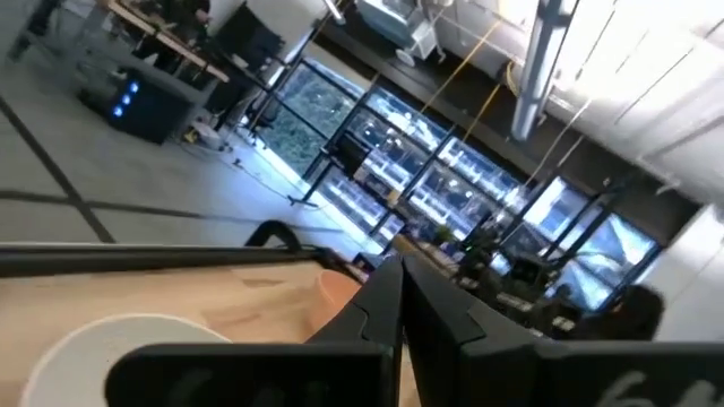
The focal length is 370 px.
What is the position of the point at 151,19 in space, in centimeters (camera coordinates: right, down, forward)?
(-164.6, -144.0, 278.0)

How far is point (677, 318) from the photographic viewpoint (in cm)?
321.0

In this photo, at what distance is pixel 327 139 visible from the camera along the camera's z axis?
4.36 meters

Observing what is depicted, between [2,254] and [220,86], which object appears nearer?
[2,254]

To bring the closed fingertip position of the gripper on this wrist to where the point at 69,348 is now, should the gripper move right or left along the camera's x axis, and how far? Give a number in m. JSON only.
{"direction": "left", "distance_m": 0.176}

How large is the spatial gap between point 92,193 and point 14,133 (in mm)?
548

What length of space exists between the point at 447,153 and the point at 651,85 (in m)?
1.82

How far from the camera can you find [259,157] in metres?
4.48

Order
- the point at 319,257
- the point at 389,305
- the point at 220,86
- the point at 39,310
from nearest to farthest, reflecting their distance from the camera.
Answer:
the point at 389,305 → the point at 39,310 → the point at 319,257 → the point at 220,86

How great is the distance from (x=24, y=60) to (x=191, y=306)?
367.1cm

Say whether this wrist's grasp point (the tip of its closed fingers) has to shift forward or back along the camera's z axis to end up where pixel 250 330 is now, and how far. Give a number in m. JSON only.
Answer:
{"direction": "forward", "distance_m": 0.339}

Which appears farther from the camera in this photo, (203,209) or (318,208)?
(318,208)

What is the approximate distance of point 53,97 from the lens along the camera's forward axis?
104.23 inches

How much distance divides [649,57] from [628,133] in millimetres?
958

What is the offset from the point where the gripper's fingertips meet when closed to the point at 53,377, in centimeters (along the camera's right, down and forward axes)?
(-17.4, 7.0, 8.1)

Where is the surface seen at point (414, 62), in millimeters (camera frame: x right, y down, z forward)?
(555, -1637, 4135)

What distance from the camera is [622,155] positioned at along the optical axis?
141.82 inches

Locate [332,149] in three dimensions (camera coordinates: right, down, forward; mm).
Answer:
(-381, -654, 4171)

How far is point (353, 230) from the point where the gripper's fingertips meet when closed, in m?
4.11

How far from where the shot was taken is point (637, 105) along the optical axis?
299.6cm

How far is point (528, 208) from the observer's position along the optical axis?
12.434 feet

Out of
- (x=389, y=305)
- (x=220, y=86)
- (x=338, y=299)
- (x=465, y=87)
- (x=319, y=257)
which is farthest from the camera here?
(x=465, y=87)

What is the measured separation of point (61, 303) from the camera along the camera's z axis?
0.31 metres

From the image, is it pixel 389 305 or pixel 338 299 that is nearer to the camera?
pixel 389 305

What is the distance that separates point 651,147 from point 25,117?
187.71 inches

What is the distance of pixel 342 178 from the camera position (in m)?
4.27

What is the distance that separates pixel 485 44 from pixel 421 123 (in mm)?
1012
